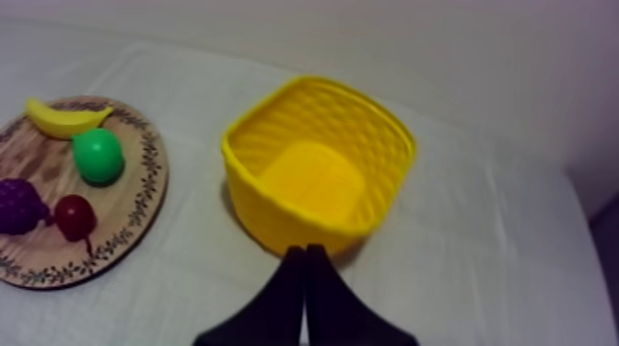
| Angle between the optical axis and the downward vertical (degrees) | 42 deg |
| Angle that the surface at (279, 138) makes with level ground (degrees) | 71 deg |
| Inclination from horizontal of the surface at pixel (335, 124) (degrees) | 84 deg |
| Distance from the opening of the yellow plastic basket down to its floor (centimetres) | 10.4 cm |
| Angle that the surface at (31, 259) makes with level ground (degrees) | 9 deg |
